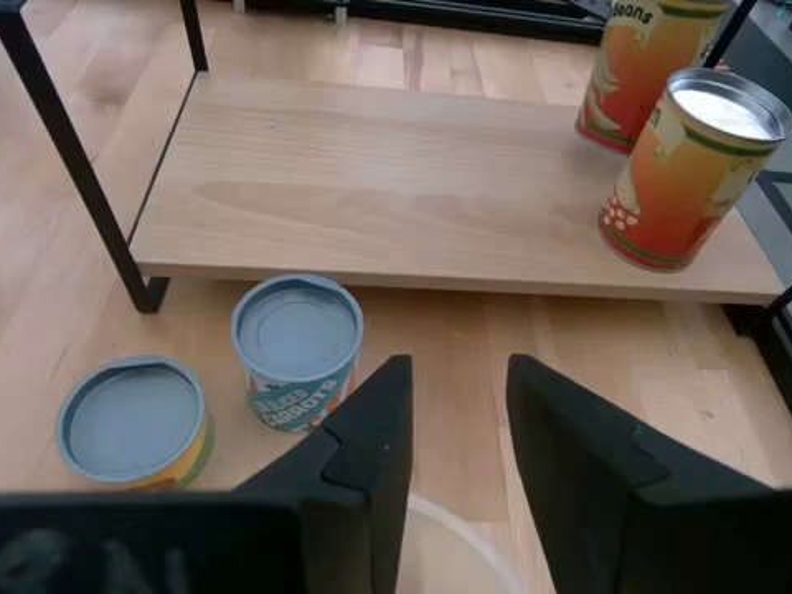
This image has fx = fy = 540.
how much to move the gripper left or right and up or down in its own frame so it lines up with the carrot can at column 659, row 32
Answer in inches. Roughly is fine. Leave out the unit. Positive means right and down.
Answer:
(5, -4)
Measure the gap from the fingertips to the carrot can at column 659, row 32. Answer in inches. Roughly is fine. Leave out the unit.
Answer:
12
